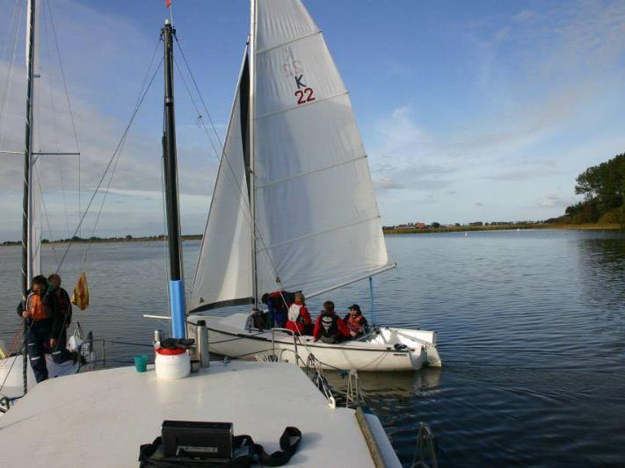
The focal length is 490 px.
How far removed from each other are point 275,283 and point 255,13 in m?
9.03

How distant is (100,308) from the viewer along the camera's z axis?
3127 cm

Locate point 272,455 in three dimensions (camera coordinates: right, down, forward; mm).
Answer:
(-402, 2250, 4949)

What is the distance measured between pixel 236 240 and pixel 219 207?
1264 millimetres

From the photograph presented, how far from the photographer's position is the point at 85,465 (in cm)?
497

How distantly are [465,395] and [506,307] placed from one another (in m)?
13.9

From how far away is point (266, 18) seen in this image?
16184mm

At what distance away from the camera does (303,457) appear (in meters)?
5.03

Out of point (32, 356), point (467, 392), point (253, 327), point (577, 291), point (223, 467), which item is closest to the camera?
point (223, 467)

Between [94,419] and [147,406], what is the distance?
0.67 m

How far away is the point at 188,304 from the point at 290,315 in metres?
3.98

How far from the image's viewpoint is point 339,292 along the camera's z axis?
3424 cm

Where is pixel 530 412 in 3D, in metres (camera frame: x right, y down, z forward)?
(5.23, 4.28, 11.63)

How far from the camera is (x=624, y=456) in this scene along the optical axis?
374 inches

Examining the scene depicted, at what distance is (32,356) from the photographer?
10.4 meters

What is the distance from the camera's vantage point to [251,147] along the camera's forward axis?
637 inches

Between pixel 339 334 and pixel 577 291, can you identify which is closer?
pixel 339 334

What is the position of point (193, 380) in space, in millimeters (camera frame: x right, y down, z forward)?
(-1897, 2345, 7793)

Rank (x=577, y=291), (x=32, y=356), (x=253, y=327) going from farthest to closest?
1. (x=577, y=291)
2. (x=253, y=327)
3. (x=32, y=356)

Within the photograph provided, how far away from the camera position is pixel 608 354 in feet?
54.0

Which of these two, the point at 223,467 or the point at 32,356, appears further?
the point at 32,356

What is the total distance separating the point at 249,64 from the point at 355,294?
65.8 ft

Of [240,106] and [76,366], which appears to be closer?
[76,366]
